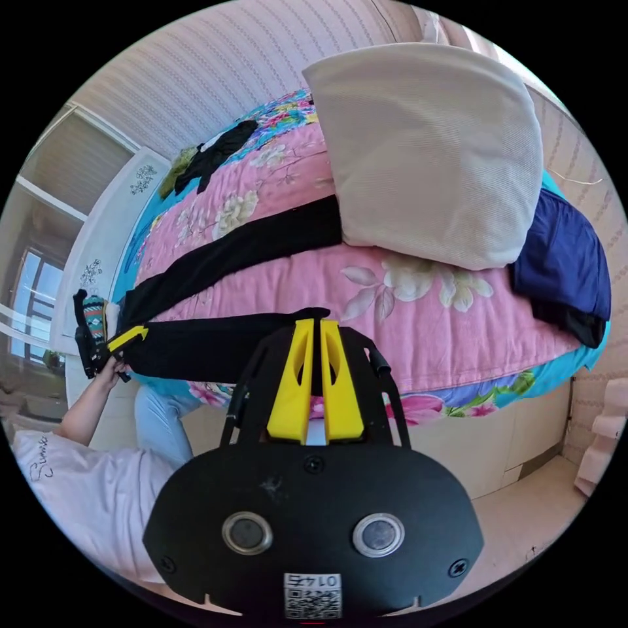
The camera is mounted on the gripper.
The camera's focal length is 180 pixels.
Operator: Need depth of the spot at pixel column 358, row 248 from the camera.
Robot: Roughly 281 mm from the viewpoint.
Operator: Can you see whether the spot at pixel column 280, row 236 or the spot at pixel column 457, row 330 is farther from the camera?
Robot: My answer is the spot at pixel column 280, row 236.
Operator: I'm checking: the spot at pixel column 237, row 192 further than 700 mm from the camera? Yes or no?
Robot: No.
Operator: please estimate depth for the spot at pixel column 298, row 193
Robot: Looks like 363 mm.
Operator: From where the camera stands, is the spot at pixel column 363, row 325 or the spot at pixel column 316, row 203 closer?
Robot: It's the spot at pixel column 363, row 325.
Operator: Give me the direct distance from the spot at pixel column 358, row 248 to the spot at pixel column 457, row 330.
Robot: They're about 194 mm apart.
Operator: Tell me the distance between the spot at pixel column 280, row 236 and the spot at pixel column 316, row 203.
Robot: Approximately 98 mm.
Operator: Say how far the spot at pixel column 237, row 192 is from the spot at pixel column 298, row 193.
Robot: I get 248 mm.
